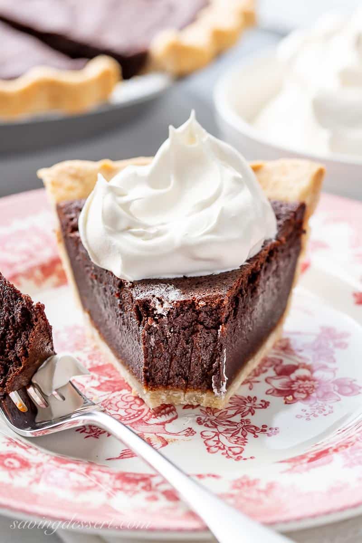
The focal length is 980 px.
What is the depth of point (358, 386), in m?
0.362
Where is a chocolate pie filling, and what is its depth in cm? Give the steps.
Position in the image: (188, 309)
Endpoints: (90, 317), (288, 298)
Apparent size = sqrt((288 - 90)**2 + (317 - 298)**2) = 199 px
Physical size ~ 7.1 cm
Distance = focal length * physical size / apparent size = 980 * 7.1 / 199 = 35.0 cm
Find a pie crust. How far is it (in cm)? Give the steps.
Position in the image: (272, 185)
Endpoints: (64, 268), (307, 226)
Apparent size = sqrt((307 - 64)**2 + (268 - 226)**2) = 247 px
Physical size ~ 10.1 cm
Distance = focal length * physical size / apparent size = 980 * 10.1 / 247 = 40.1 cm
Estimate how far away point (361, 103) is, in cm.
47.7
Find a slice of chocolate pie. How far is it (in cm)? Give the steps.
Position in the image: (184, 260)
Endpoints: (182, 126), (184, 402)
Apparent size = sqrt((184 - 182)**2 + (402 - 126)**2) = 276 px
Physical size ~ 10.0 cm
Distance = focal length * physical size / apparent size = 980 * 10.0 / 276 = 35.5 cm
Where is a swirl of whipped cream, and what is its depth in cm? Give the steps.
Position in the image: (178, 211)
Endpoints: (82, 237), (261, 188)
Apparent size = sqrt((261 - 82)**2 + (237 - 188)**2) = 186 px
Physical size ~ 6.7 cm
Distance = focal length * physical size / apparent size = 980 * 6.7 / 186 = 35.3 cm
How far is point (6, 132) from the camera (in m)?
0.492
